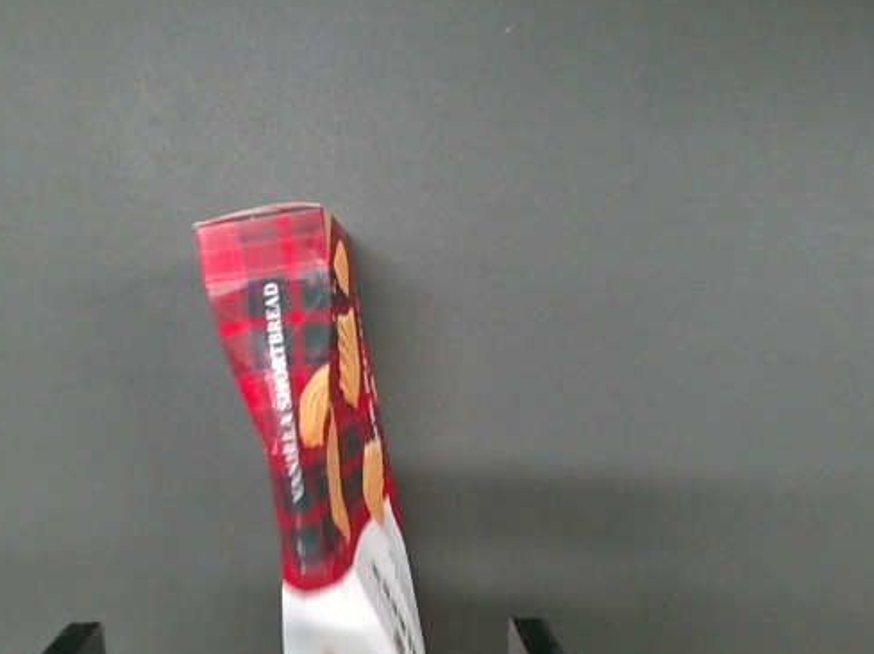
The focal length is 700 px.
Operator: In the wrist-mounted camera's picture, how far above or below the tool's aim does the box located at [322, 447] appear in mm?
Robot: up by 29mm
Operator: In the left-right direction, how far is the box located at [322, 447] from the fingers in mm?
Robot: right by 3mm
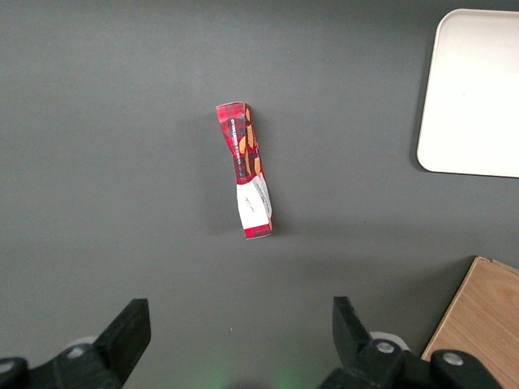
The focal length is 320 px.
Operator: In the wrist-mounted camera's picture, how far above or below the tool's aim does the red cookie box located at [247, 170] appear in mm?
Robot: up by 41mm
